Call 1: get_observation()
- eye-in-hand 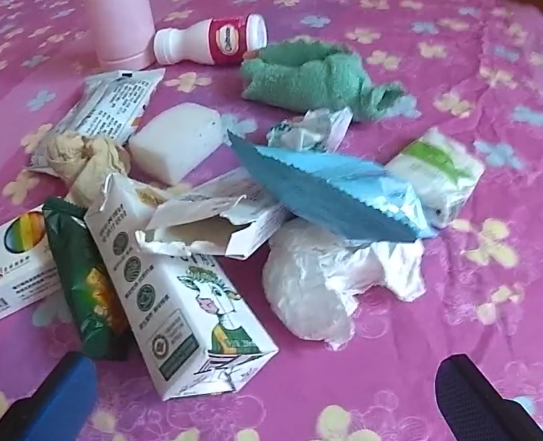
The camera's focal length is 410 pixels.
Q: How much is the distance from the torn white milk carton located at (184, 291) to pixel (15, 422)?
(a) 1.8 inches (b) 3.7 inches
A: (b) 3.7 inches
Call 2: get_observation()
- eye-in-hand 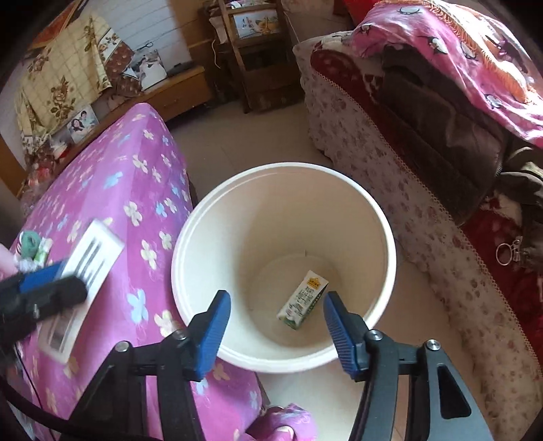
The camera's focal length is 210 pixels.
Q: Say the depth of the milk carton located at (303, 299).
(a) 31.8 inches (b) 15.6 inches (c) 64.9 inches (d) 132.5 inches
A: (b) 15.6 inches
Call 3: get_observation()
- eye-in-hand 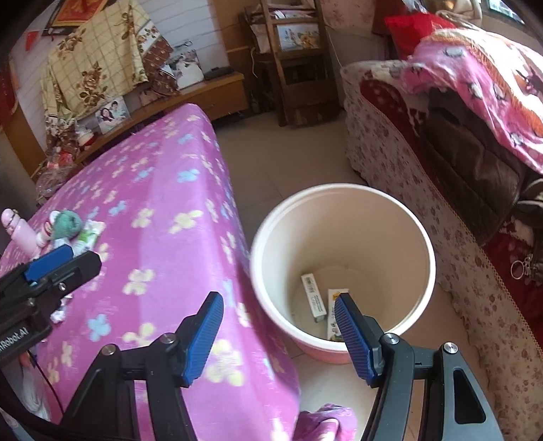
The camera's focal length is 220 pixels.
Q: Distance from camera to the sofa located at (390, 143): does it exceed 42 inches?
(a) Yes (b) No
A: (b) No
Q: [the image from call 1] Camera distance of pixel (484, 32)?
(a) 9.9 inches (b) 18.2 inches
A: (b) 18.2 inches
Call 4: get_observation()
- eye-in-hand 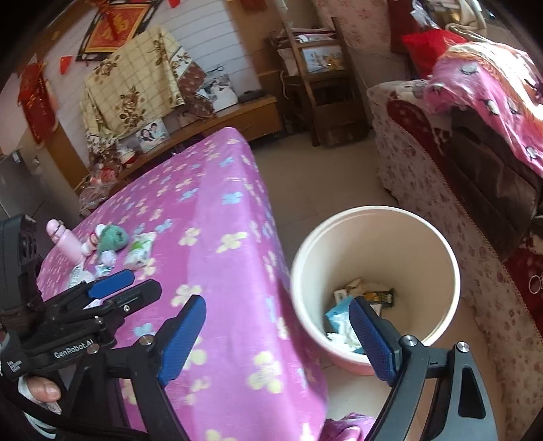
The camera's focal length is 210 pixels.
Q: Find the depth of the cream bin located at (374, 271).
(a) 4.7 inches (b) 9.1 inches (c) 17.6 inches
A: (c) 17.6 inches
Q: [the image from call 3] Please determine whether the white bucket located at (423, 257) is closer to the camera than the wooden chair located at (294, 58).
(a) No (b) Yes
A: (b) Yes
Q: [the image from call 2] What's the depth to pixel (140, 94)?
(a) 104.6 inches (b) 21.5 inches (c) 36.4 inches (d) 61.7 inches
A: (c) 36.4 inches
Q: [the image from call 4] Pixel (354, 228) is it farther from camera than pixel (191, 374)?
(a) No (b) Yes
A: (b) Yes
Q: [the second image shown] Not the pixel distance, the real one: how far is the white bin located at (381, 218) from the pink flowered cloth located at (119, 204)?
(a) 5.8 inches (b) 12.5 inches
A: (b) 12.5 inches
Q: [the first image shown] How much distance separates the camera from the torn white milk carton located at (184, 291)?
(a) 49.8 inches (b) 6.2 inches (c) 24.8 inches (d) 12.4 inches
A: (b) 6.2 inches
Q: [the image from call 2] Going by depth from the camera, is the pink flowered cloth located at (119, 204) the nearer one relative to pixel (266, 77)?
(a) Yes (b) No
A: (a) Yes
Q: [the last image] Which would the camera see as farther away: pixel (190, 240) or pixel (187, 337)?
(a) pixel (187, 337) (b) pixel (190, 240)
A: (b) pixel (190, 240)
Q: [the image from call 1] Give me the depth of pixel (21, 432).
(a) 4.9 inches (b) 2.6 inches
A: (b) 2.6 inches
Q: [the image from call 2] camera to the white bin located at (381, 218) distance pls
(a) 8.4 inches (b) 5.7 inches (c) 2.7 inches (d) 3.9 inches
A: (a) 8.4 inches
